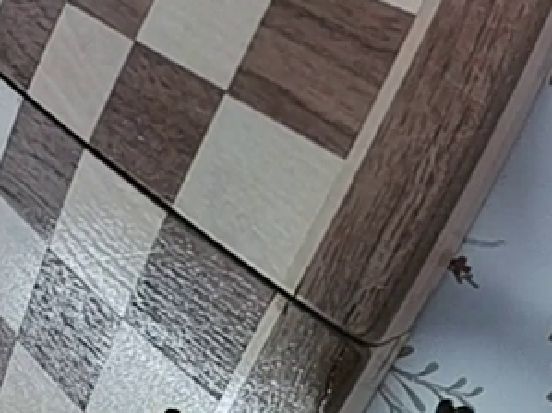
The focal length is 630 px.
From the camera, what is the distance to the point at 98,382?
0.474ft

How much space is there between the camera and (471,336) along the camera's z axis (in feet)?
0.416

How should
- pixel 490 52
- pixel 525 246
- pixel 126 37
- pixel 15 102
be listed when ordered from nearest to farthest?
pixel 490 52
pixel 525 246
pixel 126 37
pixel 15 102

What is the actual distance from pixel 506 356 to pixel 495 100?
0.055 meters

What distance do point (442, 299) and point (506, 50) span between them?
0.055 metres

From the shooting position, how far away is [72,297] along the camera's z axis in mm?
149

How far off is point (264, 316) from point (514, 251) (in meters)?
0.052

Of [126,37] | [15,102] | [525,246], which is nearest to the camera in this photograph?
[525,246]

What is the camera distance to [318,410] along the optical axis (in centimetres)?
11.6

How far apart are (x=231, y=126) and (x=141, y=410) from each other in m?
0.068

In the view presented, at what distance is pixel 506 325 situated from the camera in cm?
12.3

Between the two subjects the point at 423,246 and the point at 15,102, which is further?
the point at 15,102

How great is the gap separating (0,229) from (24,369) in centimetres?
3.9

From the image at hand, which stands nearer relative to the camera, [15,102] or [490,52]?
[490,52]

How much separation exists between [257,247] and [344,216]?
0.019 m

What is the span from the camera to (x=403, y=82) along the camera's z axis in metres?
0.108

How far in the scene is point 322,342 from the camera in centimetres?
11.5

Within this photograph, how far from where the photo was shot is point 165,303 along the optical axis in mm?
134

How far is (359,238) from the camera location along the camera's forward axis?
0.112 m

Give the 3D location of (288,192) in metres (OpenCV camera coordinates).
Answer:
(0.002, -0.003, 0.119)

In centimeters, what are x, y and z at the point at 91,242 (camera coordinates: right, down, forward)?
(-4.4, 0.9, 14.6)

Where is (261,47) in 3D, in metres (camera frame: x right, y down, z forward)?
(-0.003, -0.032, 0.124)

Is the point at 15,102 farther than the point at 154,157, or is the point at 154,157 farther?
the point at 15,102
